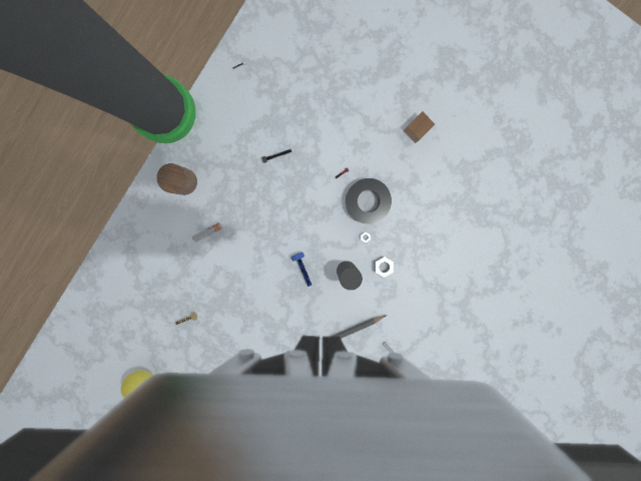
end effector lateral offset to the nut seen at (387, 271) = right 9 centimetres
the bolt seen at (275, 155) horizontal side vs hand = left
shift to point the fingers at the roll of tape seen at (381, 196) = right 8 centimetres, up 9 centimetres
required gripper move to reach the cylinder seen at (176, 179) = left 19 centimetres, up 11 centimetres, forward 31 centimetres
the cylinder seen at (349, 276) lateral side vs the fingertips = right
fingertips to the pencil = 37 centimetres
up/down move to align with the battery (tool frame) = up 4 centimetres
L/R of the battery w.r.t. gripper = left
